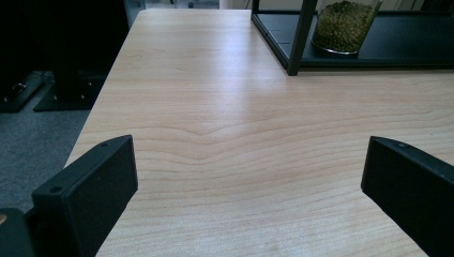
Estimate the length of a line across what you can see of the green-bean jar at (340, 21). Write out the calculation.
Physical span ≈ 6.1 cm
Edge pixels: (318, 16), (369, 29)
Span in the image = sqrt((369 - 318)^2 + (29 - 16)^2) = 53 px
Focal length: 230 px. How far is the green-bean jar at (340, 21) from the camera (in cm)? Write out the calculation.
Depth = focal length * physical span / span in the image = 230 * 6.1 / 53 = 26.5 cm
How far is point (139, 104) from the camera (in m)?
0.207
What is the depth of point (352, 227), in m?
0.131
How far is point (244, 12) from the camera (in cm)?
43.3
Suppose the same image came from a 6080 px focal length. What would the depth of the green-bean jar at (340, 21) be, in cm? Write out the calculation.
Depth = focal length * physical span / span in the image = 6080 * 6.1 / 53 = 699.8 cm
